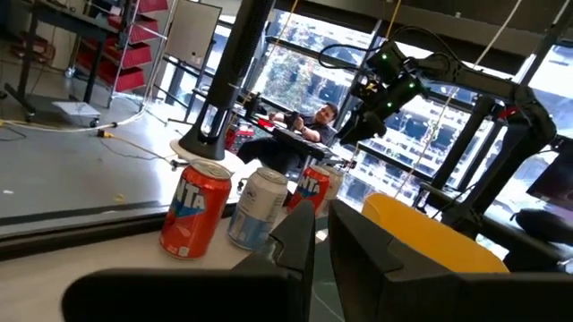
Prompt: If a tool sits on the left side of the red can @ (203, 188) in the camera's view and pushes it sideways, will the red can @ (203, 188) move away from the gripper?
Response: no

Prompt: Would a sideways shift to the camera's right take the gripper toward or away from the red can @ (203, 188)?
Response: away from

